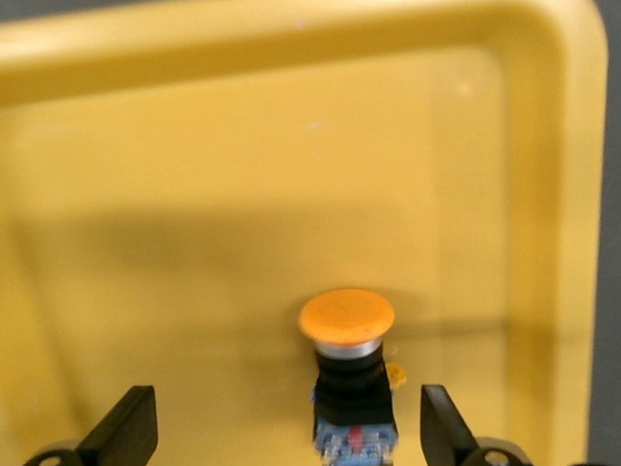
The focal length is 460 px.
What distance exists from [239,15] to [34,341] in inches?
6.75

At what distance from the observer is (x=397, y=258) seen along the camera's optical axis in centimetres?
20.2

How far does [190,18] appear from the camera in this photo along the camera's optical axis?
0.505ft

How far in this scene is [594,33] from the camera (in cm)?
15.0

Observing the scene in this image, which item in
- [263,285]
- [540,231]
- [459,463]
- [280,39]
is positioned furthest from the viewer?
[263,285]

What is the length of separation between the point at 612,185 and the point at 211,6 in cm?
17.6

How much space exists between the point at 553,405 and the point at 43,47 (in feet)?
0.797

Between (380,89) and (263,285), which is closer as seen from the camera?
(380,89)

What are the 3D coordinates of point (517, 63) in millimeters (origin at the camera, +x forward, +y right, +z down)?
(170, 77, -63)

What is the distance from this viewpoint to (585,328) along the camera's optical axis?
0.180m

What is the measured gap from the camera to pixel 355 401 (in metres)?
0.190

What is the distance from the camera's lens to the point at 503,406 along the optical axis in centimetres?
22.1

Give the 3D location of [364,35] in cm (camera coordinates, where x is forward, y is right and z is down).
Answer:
(16.3, 1.9, -7.1)

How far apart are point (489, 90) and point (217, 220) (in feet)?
0.408

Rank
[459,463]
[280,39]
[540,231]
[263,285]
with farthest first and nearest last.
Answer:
[263,285]
[540,231]
[280,39]
[459,463]

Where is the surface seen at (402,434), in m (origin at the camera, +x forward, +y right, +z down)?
(0.228, 0.047, 0.103)

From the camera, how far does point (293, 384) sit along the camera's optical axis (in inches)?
8.69

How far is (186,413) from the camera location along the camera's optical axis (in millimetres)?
226

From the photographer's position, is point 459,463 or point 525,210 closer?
point 459,463

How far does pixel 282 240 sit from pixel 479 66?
0.107 metres

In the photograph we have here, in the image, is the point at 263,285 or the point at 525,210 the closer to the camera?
the point at 525,210

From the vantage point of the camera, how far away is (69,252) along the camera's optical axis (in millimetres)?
203

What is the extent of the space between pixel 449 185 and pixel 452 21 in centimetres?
6.4
